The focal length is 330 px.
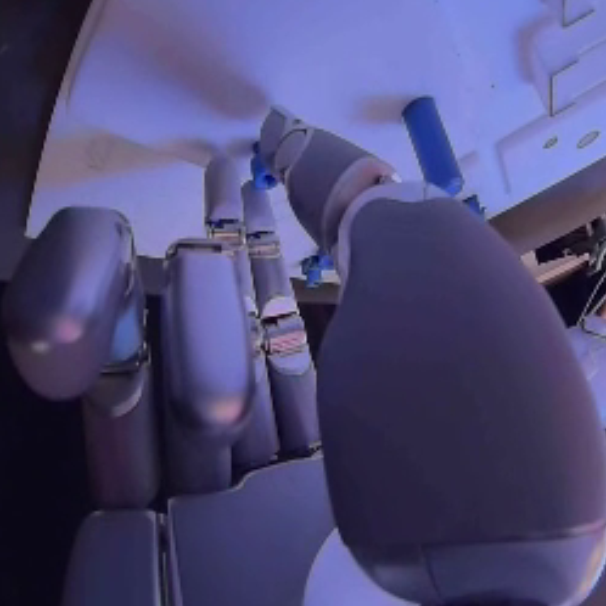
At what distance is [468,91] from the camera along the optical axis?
0.477 feet

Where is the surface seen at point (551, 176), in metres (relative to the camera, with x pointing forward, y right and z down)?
(0.257, 0.247, -0.098)

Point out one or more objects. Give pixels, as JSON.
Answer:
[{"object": "tiny blue peg", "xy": [259, 171]}]

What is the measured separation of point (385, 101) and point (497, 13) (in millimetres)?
62

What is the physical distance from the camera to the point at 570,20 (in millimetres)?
90

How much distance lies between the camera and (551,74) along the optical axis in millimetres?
112

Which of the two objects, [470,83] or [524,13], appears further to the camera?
[470,83]

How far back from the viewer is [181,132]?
12.0cm

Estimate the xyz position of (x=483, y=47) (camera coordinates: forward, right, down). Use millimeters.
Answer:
(120, 84, -96)

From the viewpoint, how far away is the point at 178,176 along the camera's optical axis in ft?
0.54

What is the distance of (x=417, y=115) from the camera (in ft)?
0.43

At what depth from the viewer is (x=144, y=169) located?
152mm

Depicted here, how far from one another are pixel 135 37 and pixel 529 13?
161mm

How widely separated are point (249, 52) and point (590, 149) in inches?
12.30

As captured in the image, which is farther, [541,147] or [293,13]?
[541,147]

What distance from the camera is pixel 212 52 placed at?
0.306 feet

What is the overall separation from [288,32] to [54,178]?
5.20 inches

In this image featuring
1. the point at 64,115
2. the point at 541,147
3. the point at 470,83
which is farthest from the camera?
the point at 541,147
